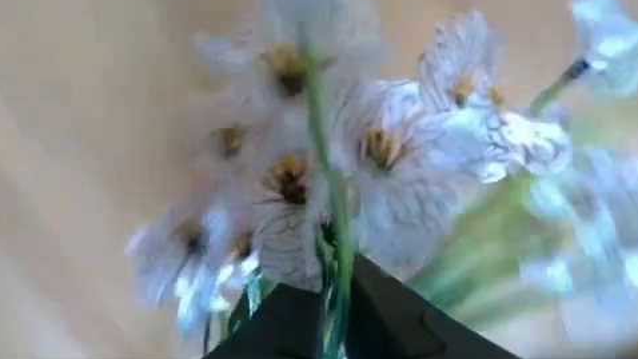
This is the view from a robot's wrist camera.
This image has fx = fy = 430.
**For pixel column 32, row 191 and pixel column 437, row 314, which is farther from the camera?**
pixel column 32, row 191

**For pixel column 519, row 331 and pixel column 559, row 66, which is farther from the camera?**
pixel column 519, row 331

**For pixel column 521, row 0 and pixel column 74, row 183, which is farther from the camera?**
pixel column 74, row 183

